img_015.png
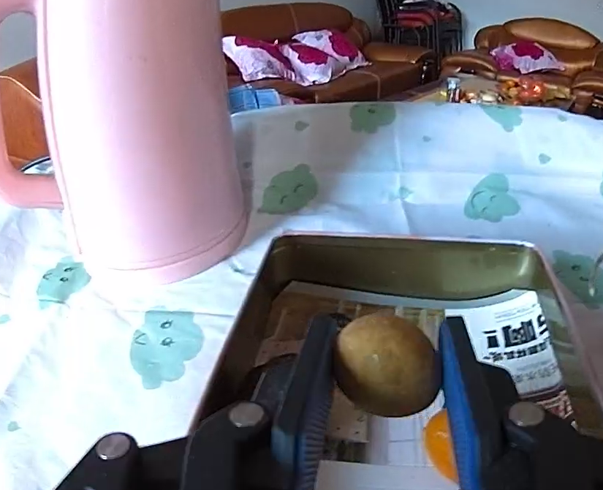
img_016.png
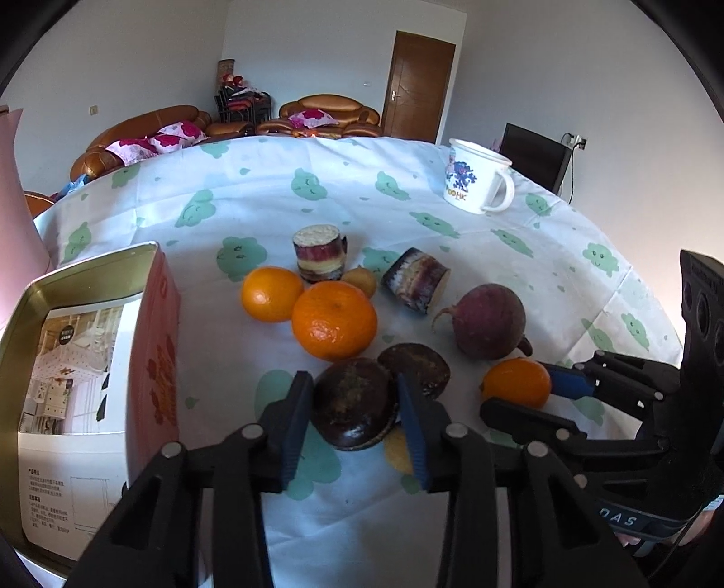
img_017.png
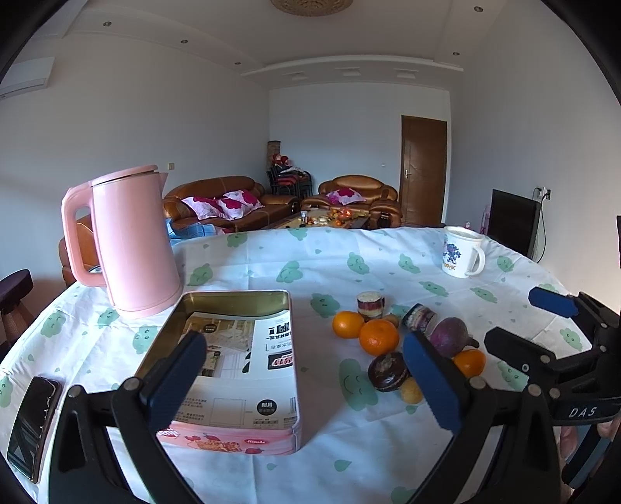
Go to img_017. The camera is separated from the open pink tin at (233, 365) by 24.1 centimetres.
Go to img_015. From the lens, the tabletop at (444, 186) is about 37.3 centimetres away.
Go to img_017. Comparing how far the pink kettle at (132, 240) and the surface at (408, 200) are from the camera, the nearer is the pink kettle at (132, 240).
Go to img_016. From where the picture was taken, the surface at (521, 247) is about 31.3 centimetres away.
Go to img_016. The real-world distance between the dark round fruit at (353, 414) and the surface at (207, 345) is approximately 10.3 centimetres.
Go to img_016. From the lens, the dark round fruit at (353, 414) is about 10.7 centimetres away.
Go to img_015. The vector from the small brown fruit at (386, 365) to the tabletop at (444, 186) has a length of 30.3 centimetres.
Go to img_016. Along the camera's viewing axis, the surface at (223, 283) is 19.1 centimetres out.
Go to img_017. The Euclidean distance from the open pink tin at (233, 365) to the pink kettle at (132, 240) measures 22.9 centimetres.
